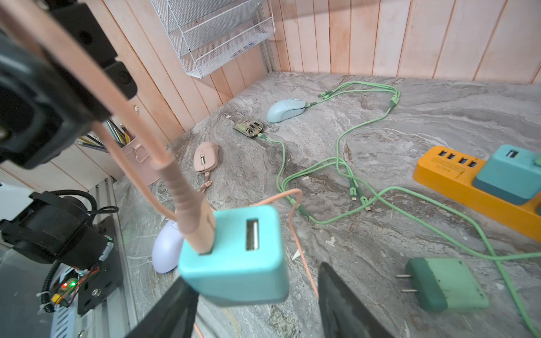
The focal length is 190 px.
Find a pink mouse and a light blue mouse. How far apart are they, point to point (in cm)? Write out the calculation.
Pink mouse: pixel (205, 157), depth ≈ 46.9 cm
Light blue mouse: pixel (285, 114), depth ≈ 50.2 cm
Offset across the image ≈ 22.9 cm
Depth offset = 50.2 - 46.9 = 3.3 cm
Straight-line distance = √(offset across the image² + depth offset²) = √(22.9² + 3.3²) = 23.1 cm
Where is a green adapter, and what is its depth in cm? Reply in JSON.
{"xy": [444, 285], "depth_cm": 18.0}
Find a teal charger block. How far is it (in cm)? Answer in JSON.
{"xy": [234, 257], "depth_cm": 7.0}
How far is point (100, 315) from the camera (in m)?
0.300
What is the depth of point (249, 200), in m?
0.363
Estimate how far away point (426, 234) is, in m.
0.234
